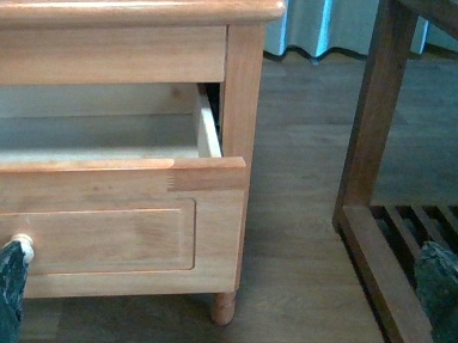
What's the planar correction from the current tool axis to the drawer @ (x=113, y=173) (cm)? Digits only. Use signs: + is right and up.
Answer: -5.5, -13.3
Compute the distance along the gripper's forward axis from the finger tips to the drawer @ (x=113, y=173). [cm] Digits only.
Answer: 23.2
